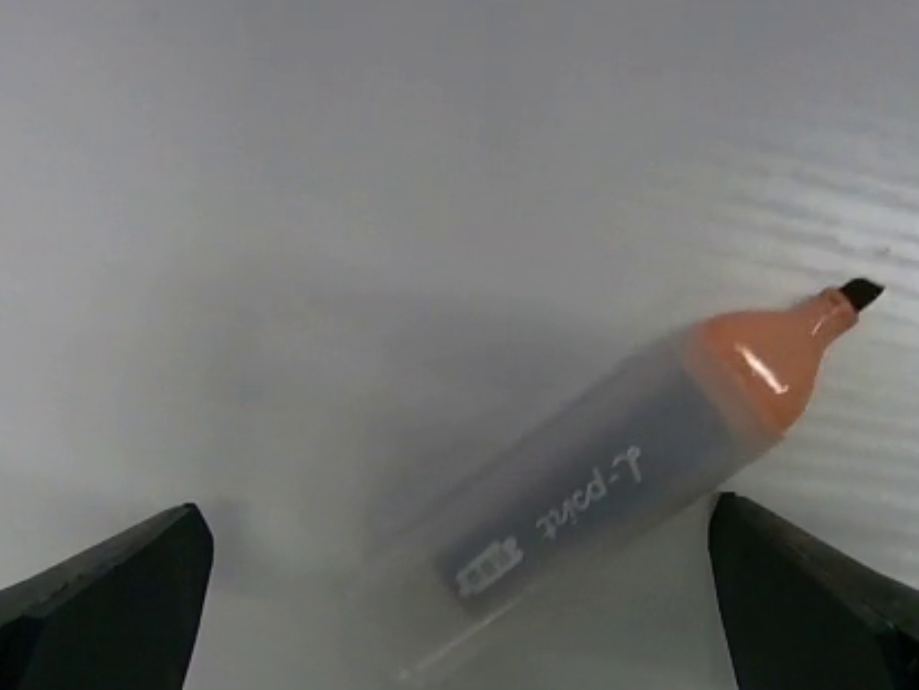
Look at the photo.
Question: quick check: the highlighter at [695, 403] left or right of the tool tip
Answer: Right

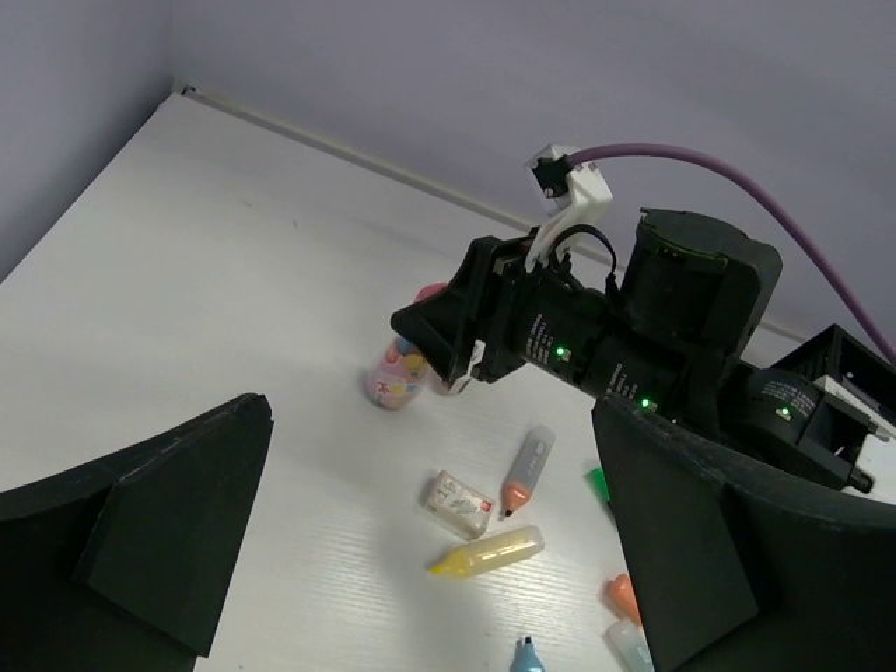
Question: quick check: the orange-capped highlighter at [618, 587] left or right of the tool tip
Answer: Right

